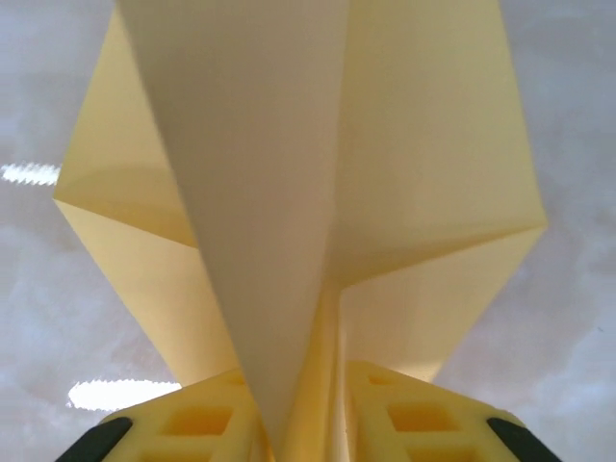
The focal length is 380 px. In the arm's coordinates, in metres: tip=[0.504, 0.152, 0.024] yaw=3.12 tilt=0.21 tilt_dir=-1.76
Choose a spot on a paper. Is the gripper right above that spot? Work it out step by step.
Paper: pixel (325, 161)
Spot straight below the gripper: (309, 360)
Error right in the image ≈ 0.004 m
Error up in the image ≈ 0.053 m
Image right, in the arm's axes = (cos(yaw), sin(yaw)) = (cos(3.12), sin(3.12)) = (-1.000, 0.022)
Image up, in the arm's axes = (-sin(yaw), cos(yaw)) = (-0.022, -1.000)
Move = error right × image right + error up × image up = 0.004 × (-1.000, 0.022) + 0.053 × (-0.022, -1.000) = (-0.005, -0.053) m
Goal = tip + move = (0.504, 0.152) + (-0.005, -0.053) = (0.499, 0.099) m
Distance to move = √((-0.005)² + (-0.053)²) = 0.053 m
Lined up (within 0.02 m)? 0.053 ≥ 0.02, so no
